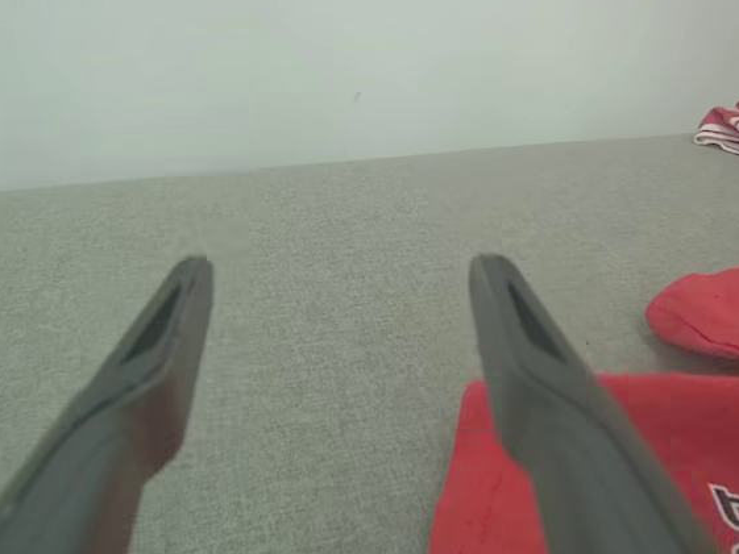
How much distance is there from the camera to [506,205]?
38.7 cm

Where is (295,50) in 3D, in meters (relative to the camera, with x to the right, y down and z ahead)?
(-0.066, -0.202, 0.559)

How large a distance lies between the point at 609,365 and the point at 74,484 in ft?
0.80

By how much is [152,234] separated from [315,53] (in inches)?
11.92

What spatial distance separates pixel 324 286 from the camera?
0.30 meters

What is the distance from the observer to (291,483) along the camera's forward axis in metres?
0.21

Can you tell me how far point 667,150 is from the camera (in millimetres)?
496

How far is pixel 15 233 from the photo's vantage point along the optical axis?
32.9 cm

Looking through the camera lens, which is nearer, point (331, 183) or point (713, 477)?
point (713, 477)

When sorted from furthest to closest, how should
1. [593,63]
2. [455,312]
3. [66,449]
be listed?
[593,63]
[455,312]
[66,449]

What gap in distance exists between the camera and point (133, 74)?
52.5 centimetres

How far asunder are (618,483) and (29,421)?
0.21 meters

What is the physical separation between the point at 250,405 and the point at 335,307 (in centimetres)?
6.7

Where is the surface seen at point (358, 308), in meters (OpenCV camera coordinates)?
(-0.005, 0.014, 0.287)

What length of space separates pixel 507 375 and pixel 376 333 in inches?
7.27

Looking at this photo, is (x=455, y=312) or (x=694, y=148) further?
(x=694, y=148)

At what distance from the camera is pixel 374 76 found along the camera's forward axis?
0.59m

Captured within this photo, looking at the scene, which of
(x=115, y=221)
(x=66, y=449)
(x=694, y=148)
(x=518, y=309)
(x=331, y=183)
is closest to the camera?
(x=66, y=449)

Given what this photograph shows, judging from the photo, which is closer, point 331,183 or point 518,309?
point 518,309

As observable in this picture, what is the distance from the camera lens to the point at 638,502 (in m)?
0.07

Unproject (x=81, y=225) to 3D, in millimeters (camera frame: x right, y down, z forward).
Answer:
(-156, -28, 336)

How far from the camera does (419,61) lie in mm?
600

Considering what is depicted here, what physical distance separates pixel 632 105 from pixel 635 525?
71.6 centimetres
